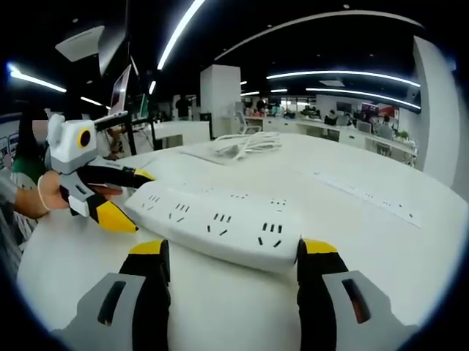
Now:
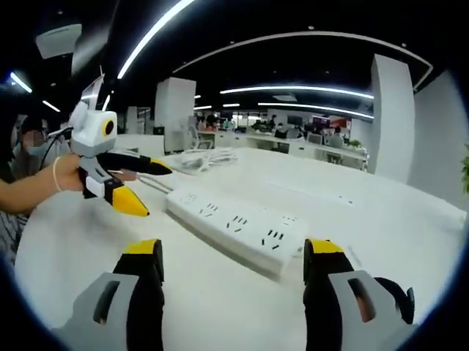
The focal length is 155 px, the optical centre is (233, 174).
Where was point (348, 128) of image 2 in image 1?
[396, 117]
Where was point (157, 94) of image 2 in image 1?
[202, 82]
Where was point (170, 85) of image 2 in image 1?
[213, 72]
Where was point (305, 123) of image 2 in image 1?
[354, 111]
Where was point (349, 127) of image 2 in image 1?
[397, 117]
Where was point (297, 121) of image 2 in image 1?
[346, 108]
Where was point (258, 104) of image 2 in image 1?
[306, 89]
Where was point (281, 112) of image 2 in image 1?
[330, 98]
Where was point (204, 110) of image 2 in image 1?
[251, 95]
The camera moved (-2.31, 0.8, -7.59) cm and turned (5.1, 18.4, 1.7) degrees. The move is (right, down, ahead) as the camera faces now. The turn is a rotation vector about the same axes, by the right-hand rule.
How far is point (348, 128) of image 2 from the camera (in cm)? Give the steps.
Same point in image 1: (396, 117)
Lens distortion: too large to triangulate
Depth ≈ 379.5 cm
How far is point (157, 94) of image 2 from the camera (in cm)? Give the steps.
Same point in image 1: (202, 82)
Lens distortion: too large to triangulate
Depth ≈ 401.7 cm
